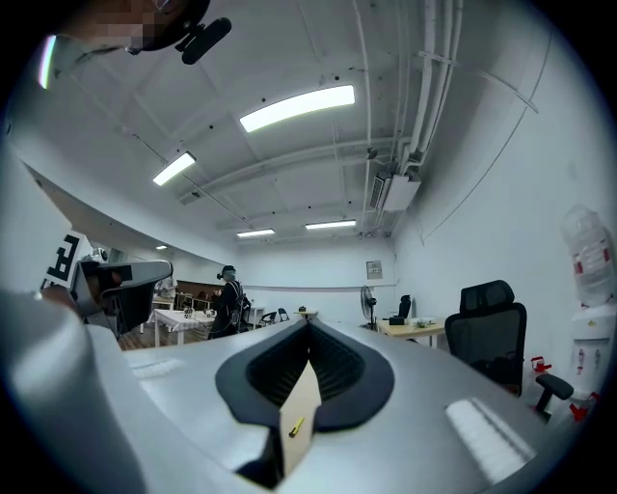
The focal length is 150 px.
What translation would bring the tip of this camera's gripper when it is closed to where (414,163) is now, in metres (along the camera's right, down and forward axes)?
(1.495, -1.219, 1.519)

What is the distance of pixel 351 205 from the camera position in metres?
3.770

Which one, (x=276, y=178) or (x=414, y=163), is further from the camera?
(x=276, y=178)

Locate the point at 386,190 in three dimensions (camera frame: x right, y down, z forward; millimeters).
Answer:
(1431, -1026, 2410)

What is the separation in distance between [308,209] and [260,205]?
1.355 meters

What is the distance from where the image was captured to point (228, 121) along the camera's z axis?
177.7 cm

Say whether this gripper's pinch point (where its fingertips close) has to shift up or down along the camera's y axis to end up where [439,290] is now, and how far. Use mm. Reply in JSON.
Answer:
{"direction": "down", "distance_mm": 726}

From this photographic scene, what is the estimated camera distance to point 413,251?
9.894ft

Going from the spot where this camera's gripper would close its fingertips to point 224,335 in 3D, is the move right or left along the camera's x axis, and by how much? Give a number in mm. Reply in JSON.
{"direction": "left", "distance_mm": 1059}

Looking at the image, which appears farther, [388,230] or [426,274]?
[388,230]

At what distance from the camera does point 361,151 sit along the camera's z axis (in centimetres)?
228.0

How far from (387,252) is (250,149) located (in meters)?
4.763

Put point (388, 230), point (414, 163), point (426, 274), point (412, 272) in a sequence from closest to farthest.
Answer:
point (414, 163) < point (426, 274) < point (412, 272) < point (388, 230)

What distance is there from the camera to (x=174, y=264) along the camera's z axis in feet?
20.181

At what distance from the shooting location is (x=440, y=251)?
1952 mm

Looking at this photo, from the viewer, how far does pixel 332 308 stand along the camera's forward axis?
4.478m

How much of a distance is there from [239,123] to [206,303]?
20.667ft

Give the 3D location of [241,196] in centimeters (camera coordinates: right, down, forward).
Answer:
(-175.3, -129.1, 347.6)

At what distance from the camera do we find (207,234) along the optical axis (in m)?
4.296

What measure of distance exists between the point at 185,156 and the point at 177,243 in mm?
2781

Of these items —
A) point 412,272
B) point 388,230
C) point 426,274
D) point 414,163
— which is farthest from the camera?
point 388,230

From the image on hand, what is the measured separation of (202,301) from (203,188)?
4493 mm

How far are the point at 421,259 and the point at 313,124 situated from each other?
325.8 centimetres

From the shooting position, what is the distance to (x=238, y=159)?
2.520 metres

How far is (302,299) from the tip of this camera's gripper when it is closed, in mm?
4996

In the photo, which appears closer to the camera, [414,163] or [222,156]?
[414,163]

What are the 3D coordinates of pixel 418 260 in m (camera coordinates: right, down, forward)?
(2.413, 0.310, 2.734)
